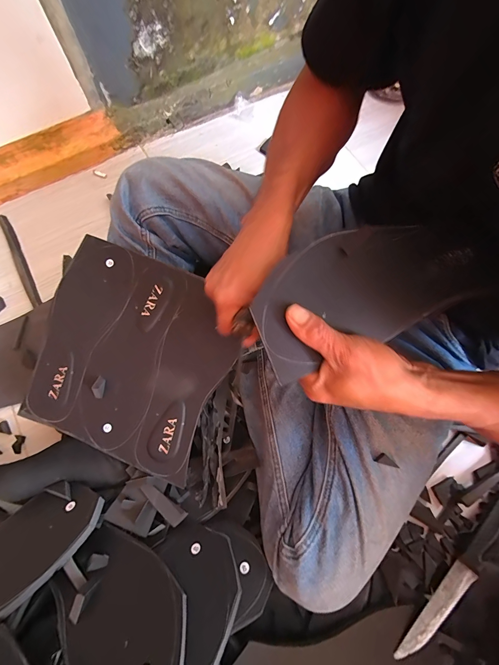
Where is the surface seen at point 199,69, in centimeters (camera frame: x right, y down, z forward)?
(-10.9, -56.9, 63.5)

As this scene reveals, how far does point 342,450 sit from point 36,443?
0.445 m

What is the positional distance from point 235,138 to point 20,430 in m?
0.702

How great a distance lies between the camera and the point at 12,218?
580mm

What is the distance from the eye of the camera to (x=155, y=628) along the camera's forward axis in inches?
11.02

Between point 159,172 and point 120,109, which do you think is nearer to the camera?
point 159,172

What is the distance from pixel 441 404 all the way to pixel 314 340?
4.19 inches

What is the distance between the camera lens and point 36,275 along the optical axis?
1.778 ft

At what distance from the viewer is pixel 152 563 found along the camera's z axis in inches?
13.01

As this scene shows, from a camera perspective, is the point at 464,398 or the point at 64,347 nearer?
the point at 464,398

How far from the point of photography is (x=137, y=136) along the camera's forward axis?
631 mm

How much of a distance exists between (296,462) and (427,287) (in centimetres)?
24.1

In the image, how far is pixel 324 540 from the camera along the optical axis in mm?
297

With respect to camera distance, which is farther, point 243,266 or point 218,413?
point 218,413

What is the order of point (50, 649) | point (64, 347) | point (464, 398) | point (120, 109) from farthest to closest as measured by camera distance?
point (120, 109), point (64, 347), point (50, 649), point (464, 398)

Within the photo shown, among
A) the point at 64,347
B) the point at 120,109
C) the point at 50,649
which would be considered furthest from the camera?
the point at 120,109

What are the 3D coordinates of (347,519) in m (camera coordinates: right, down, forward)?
(0.101, 0.192, 0.303)

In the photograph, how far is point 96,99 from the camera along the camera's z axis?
57.7cm

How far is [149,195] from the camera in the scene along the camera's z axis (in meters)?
0.382

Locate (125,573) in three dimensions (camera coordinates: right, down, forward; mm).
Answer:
(-136, 264, 322)

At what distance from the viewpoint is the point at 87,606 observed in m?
0.298

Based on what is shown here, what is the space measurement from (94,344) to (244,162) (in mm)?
491

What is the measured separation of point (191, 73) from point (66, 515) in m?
0.834
